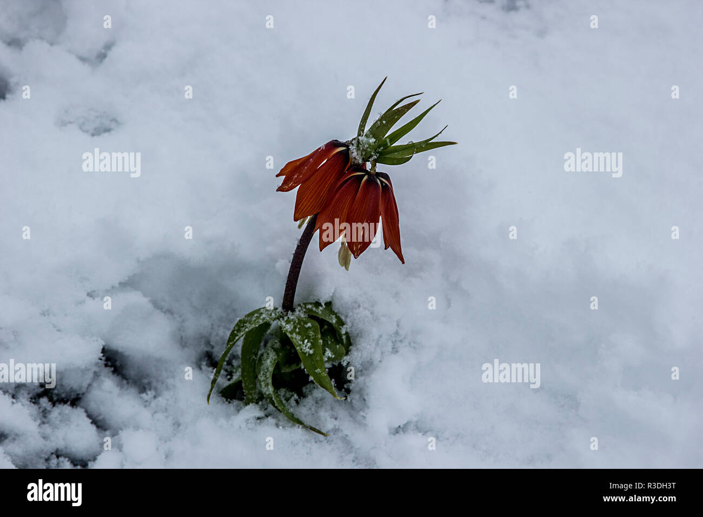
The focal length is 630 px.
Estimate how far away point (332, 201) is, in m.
0.353
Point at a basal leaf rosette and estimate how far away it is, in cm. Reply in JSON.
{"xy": [283, 352], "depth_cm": 42.1}
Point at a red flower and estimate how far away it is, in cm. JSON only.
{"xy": [360, 212], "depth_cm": 34.7}
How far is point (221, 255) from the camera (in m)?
0.474
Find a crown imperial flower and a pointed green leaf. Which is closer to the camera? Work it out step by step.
Crown imperial flower: pixel (356, 183), depth ~ 35.0 cm
Pointed green leaf: pixel (240, 332), depth ~ 40.8 cm
Depths: 35.0 < 40.8
Closer to the camera: crown imperial flower
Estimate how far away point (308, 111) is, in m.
0.546
